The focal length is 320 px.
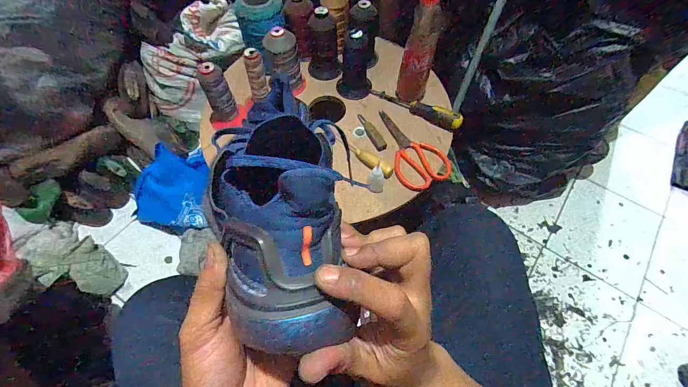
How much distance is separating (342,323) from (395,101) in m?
0.59

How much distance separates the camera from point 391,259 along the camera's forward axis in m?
0.21

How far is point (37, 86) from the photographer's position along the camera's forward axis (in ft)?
2.55

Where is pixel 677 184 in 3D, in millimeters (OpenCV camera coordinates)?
(1098, -31, 1070)

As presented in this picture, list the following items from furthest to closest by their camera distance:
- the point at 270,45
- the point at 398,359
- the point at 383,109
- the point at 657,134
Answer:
the point at 657,134 → the point at 383,109 → the point at 270,45 → the point at 398,359

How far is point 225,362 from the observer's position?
0.22 metres

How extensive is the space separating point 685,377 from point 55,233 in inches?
61.59

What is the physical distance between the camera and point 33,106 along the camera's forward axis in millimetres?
781

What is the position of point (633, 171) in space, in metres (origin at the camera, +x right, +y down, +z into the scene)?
(0.971, -0.075, 1.089)

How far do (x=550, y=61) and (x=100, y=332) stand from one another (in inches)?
46.61

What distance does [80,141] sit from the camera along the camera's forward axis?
2.928 feet

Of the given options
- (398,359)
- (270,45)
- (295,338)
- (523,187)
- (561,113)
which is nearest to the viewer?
(295,338)

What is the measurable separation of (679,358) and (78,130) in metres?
1.62

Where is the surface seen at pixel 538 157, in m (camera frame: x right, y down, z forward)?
(0.525, -0.098, 0.877)

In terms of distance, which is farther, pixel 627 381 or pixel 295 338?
pixel 627 381

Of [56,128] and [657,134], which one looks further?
[657,134]

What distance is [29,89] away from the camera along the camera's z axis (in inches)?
30.09

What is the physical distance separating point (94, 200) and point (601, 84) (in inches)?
52.81

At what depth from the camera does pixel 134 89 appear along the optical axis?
96.2 centimetres

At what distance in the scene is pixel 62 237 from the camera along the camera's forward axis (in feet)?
2.84

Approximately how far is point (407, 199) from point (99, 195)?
0.89 meters

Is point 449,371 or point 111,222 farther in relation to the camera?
point 111,222

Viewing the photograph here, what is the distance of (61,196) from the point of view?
0.87 m
